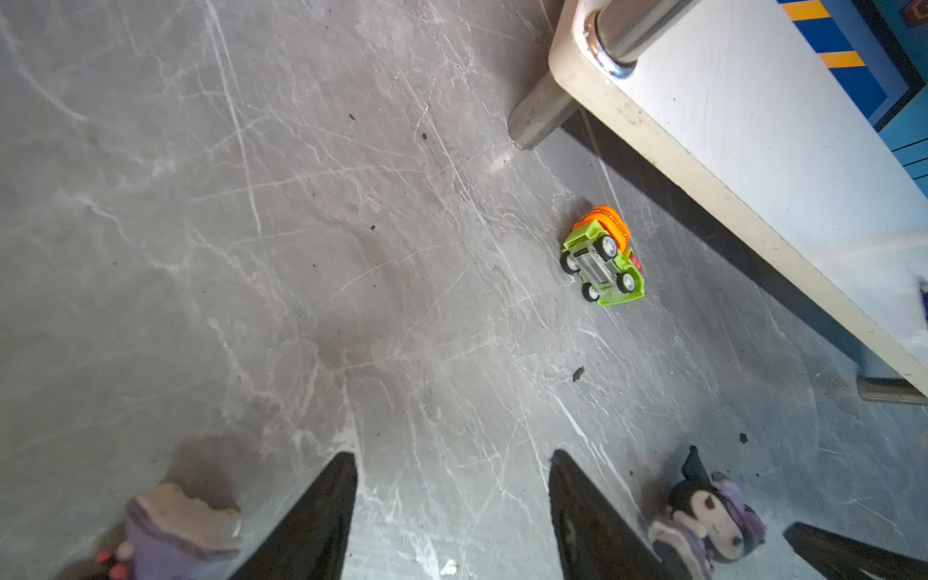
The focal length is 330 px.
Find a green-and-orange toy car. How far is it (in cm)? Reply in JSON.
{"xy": [597, 256], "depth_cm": 18.3}
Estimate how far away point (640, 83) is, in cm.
15.1
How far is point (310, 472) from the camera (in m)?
0.128
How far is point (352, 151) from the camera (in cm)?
15.7
